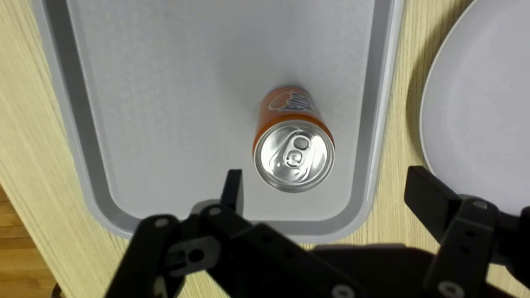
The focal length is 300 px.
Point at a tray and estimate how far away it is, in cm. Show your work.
Location: (166, 124)
Edge pixels: (63, 121), (384, 121)
Size in the image = 384 - 63 = 321 px
Physical size: about 30.5 cm
Distance = focal length * physical size / size in the image = 300 * 30.5 / 321 = 28.5 cm
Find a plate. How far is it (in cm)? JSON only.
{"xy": [488, 104], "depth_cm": 29.0}
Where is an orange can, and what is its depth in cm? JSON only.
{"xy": [295, 138], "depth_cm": 19.7}
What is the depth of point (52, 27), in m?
0.26
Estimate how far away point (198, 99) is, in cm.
29.3
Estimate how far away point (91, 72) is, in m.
0.29
